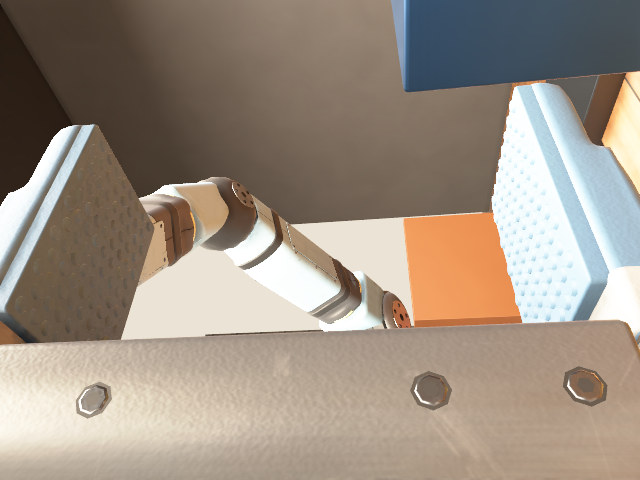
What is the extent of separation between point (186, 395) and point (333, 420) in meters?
0.019

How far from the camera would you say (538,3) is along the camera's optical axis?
0.153 m

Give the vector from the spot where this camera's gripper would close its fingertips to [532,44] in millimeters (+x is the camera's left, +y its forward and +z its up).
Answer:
(-71, 33, 44)

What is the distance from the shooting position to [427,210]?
4.614 metres

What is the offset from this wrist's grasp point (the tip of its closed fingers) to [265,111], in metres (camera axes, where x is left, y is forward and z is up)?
(0.406, 3.707, 0.945)

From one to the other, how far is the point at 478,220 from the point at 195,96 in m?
2.510

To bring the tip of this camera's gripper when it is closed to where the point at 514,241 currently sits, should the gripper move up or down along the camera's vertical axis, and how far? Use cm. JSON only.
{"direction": "down", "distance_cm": 1.9}

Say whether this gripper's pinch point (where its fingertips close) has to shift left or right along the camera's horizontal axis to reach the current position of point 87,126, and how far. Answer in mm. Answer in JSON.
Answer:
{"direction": "left", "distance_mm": 52}

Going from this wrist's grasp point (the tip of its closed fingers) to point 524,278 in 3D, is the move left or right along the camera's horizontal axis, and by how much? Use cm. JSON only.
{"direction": "right", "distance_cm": 4.7}

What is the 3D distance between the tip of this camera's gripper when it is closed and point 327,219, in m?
4.613

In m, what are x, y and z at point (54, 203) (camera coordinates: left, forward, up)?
(0.054, 0.104, 0.007)

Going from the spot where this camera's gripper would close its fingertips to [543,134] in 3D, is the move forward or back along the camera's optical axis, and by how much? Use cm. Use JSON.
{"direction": "back", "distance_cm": 3.1}

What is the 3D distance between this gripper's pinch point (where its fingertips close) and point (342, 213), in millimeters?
4552

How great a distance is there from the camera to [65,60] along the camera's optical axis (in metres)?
3.552

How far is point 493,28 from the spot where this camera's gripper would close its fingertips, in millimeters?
80

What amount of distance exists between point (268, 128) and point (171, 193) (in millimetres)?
3480

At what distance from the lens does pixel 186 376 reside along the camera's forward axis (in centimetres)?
6.7

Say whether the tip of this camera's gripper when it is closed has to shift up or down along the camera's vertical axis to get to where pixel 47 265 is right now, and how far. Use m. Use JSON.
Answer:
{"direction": "down", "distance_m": 0.024}

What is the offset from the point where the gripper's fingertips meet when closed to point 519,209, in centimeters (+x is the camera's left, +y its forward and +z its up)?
(-4.7, -1.8, -1.2)

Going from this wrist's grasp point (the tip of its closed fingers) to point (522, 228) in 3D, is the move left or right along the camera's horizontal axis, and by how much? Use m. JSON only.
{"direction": "right", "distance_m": 0.046}
